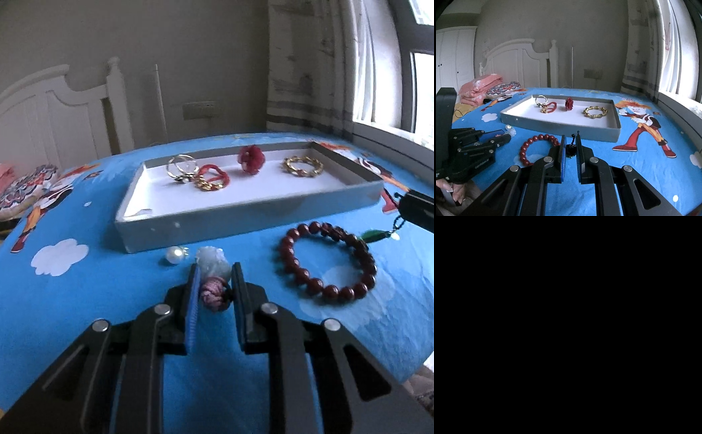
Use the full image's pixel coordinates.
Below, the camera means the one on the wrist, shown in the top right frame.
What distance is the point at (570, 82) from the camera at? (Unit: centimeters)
around 107.4 centimeters

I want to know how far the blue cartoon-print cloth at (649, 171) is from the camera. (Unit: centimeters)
around 11.4 centimeters

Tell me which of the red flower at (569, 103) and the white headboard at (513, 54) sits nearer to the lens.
the red flower

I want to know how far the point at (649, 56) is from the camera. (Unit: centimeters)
around 50.3 centimeters

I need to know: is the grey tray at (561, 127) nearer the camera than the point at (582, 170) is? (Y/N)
N

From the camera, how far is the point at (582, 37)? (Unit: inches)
around 34.7 inches

